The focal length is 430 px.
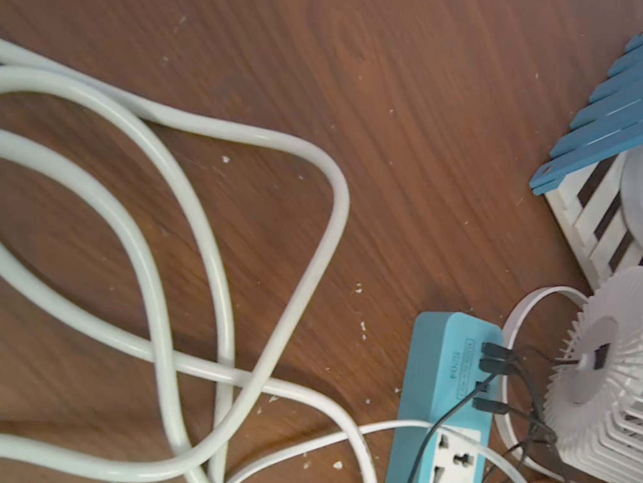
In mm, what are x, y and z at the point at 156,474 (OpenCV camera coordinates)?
(-69, 93, 185)

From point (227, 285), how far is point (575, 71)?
0.327m

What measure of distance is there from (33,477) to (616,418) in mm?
273

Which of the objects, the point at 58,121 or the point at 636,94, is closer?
the point at 58,121

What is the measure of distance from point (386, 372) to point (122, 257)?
0.492ft

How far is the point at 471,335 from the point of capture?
244 mm

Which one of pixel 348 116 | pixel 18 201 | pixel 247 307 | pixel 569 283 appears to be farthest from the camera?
pixel 569 283

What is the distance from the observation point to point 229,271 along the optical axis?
0.728 ft

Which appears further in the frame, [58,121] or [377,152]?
[377,152]

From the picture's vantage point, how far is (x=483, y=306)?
0.937 ft

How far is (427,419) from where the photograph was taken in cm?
23.1

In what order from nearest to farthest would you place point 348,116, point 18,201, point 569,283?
point 18,201, point 348,116, point 569,283

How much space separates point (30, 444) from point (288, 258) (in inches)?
5.11

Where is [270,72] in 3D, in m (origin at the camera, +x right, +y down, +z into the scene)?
(-0.024, -0.081, 0.244)

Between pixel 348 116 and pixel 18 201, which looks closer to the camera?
pixel 18 201

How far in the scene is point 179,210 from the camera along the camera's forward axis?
216mm

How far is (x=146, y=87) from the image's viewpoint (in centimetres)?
21.7

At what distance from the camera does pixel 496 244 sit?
0.964 ft

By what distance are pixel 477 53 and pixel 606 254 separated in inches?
6.97

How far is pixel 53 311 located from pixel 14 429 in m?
0.045

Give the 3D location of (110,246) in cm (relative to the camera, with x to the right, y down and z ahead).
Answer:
(-8.8, 0.4, 20.2)

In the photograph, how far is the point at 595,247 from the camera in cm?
30.8

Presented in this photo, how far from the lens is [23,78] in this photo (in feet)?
0.614
